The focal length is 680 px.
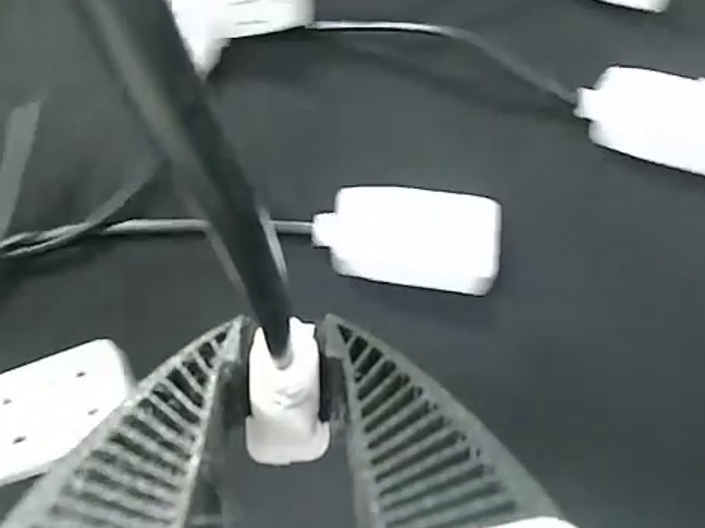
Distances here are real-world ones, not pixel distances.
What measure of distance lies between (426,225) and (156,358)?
0.325ft

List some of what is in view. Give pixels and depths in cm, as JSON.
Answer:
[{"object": "small white plug", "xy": [281, 414], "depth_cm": 12.2}, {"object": "white block plug", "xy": [408, 239], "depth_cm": 22.6}, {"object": "white multi-outlet socket", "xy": [26, 414], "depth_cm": 19.9}]

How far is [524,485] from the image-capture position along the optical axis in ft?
0.294

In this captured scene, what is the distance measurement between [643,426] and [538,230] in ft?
0.247

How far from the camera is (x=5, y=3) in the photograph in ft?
0.871

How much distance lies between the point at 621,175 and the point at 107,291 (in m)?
0.194

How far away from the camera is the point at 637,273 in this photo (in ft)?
0.830

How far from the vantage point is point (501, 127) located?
26.9 centimetres

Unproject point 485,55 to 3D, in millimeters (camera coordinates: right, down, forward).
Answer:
(54, -86, 281)

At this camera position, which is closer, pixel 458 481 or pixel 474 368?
pixel 458 481

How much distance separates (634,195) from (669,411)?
0.265 feet

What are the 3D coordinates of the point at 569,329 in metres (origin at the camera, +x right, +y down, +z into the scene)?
(0.076, 0.023, 0.243)

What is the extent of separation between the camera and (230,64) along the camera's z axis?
10.48 inches

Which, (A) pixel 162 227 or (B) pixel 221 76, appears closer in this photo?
(A) pixel 162 227

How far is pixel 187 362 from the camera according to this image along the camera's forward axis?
0.116 metres

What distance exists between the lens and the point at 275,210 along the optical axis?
24.7 centimetres

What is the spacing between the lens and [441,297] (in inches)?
9.51

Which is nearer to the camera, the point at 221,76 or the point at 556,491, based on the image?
the point at 556,491
